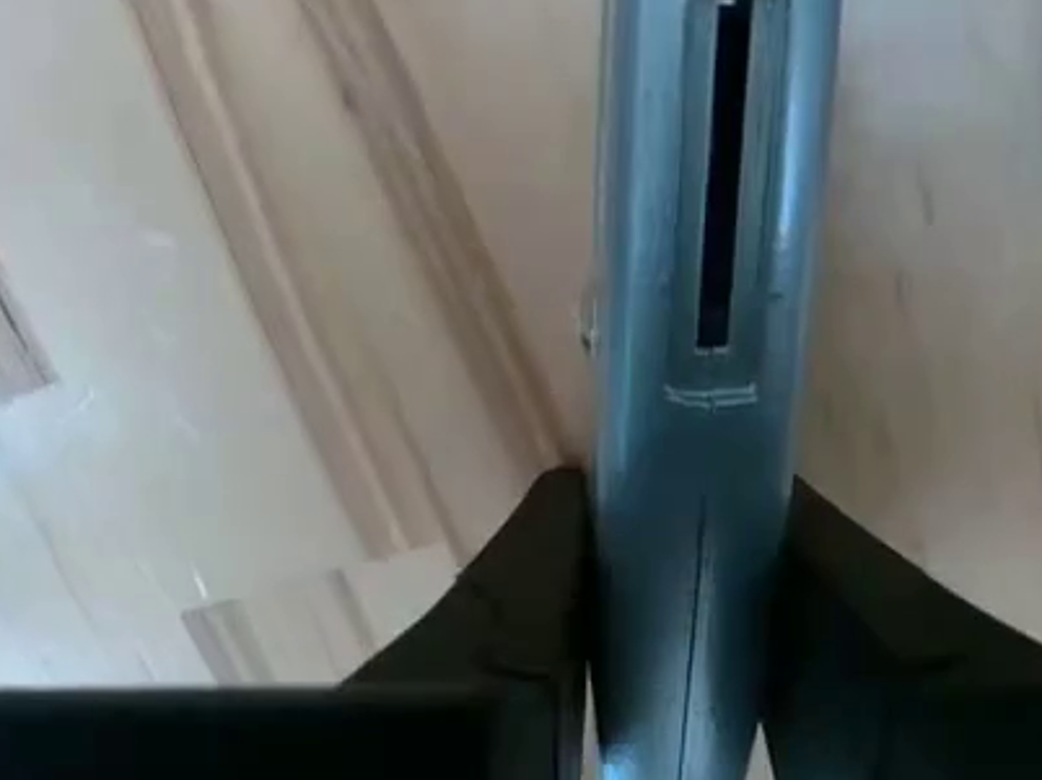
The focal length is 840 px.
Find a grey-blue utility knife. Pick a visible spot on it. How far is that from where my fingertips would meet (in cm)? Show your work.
Where the fingertips would meet: at (667, 505), depth ~ 10.9 cm
Grey-blue utility knife: at (698, 283), depth ~ 7.3 cm
Ahead = object depth - fingertip depth = 7.3 - 10.9 = -3.6 cm
Right of the fingertips ~ -0.1 cm
Down from the fingertips ~ -2.5 cm
Total distance = sqrt(ahead**2 + right**2 + down**2) = sqrt((-3.6)**2 + (-0.1)**2 + (-2.5)**2) = 4.4 cm
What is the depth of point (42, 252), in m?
0.105
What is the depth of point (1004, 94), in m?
0.086
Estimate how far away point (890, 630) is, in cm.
6.4
